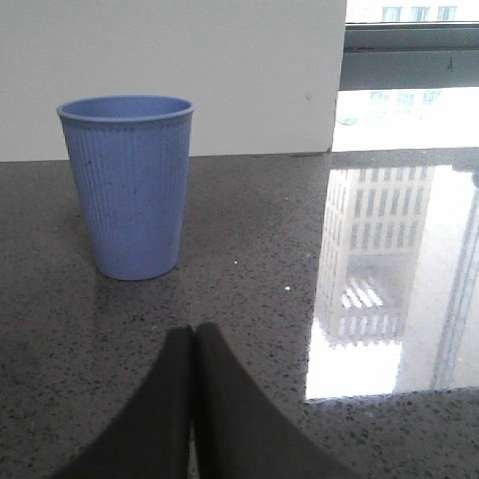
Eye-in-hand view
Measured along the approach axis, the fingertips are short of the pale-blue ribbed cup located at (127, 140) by 166 millimetres.
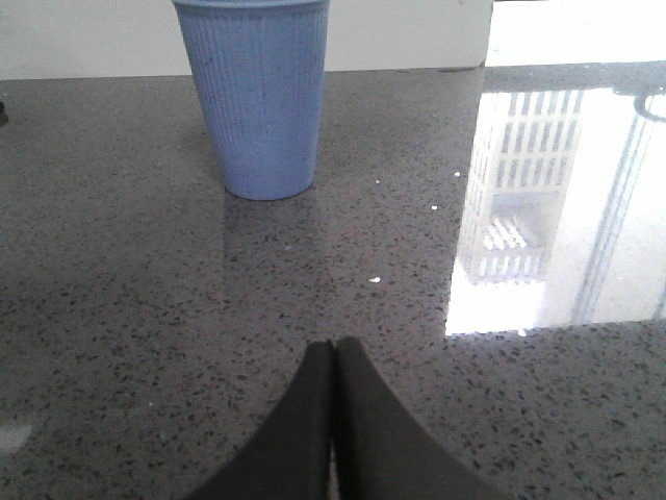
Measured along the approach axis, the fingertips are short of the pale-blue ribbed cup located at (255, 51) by 161 millimetres.
